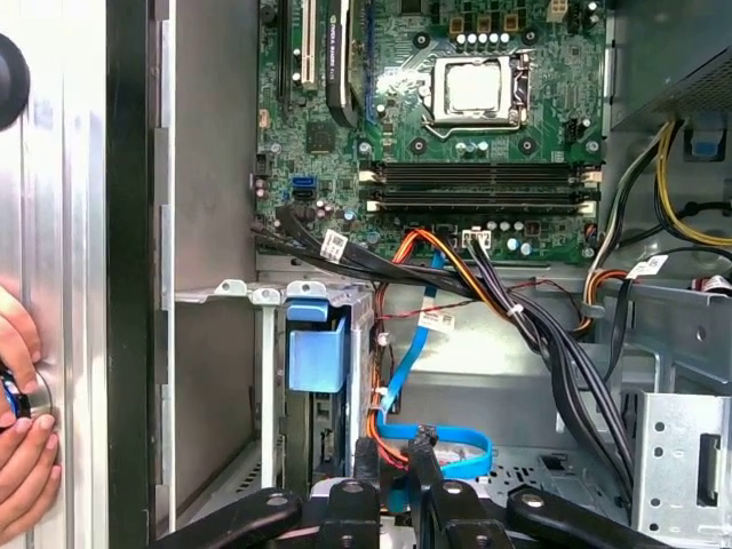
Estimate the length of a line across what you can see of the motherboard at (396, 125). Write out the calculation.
Actual size ≈ 24.0 cm
Edges: (258, 121), (601, 132)
Size in pixels = √((601 − 258)² + (132 − 121)²) = 343 px
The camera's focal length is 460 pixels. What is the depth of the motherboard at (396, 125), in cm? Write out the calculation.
Distance from the camera = focal length × actual size / size in pixels = 460 × 24.0 / 343 = 32.2 cm
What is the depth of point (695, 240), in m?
0.267
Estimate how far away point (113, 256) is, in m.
0.186
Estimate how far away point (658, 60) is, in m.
0.253
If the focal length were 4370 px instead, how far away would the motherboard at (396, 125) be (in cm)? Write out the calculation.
Distance from the camera = focal length × actual size / size in pixels = 4370 × 24.0 / 343 = 305.8 cm
